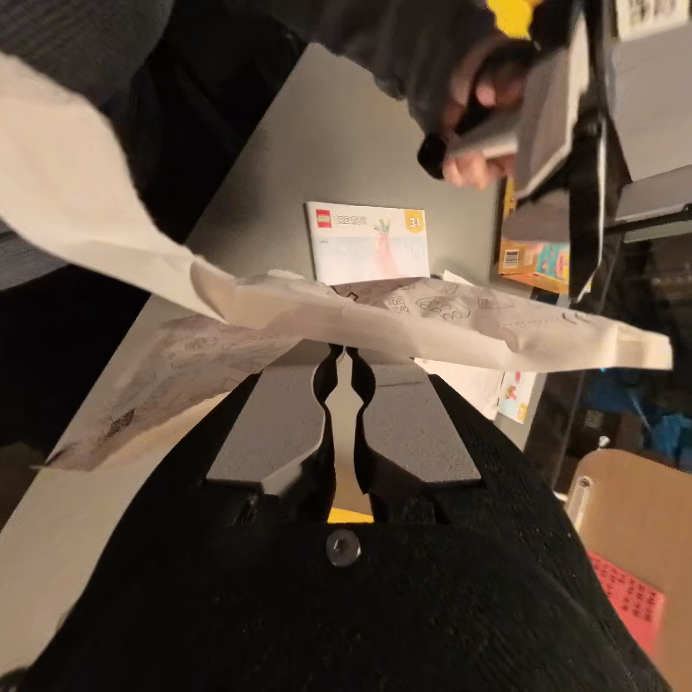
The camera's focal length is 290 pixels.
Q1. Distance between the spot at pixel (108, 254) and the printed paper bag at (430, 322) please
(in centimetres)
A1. 8.9 cm

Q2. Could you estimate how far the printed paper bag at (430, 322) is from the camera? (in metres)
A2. 0.096 m

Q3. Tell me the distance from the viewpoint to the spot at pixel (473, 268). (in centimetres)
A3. 51.1 cm

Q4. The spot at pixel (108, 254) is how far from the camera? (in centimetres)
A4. 6.8 cm

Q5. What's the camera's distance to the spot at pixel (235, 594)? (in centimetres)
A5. 4.5 cm

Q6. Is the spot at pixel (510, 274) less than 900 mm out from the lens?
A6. yes

